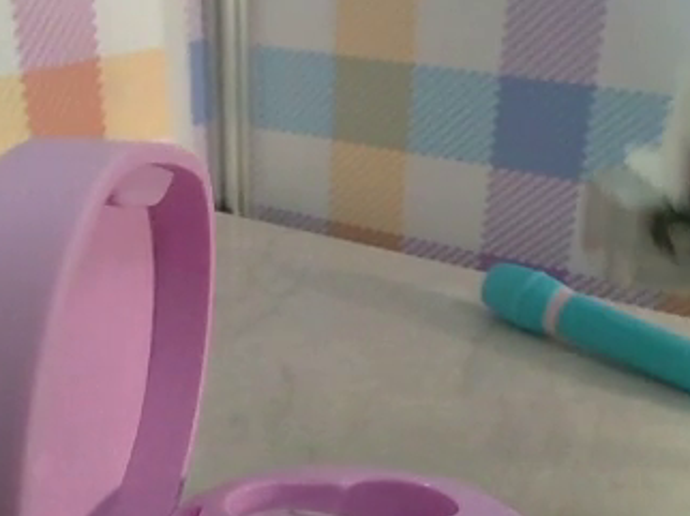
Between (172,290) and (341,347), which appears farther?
(341,347)

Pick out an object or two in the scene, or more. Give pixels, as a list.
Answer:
- case lid (50, 418)

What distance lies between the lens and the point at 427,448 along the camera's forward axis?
0.50 m

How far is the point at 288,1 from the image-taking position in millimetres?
866

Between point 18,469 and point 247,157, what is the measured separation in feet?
2.95

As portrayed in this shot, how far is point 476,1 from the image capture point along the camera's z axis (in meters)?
0.77

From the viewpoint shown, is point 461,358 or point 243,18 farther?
point 243,18

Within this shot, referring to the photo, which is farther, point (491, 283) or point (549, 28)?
point (549, 28)

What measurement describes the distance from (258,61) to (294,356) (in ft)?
1.36

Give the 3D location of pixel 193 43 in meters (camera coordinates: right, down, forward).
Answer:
(-0.155, -0.220, 0.879)

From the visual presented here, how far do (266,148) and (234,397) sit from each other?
43.8 cm

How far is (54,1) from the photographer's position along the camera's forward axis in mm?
708

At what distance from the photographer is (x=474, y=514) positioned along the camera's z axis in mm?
85

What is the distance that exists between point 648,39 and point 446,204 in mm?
245

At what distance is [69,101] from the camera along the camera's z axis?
741 millimetres

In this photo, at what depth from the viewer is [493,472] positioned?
1.584ft

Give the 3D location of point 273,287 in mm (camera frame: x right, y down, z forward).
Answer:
(-61, 26, 715)

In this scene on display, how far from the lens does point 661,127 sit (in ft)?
2.38
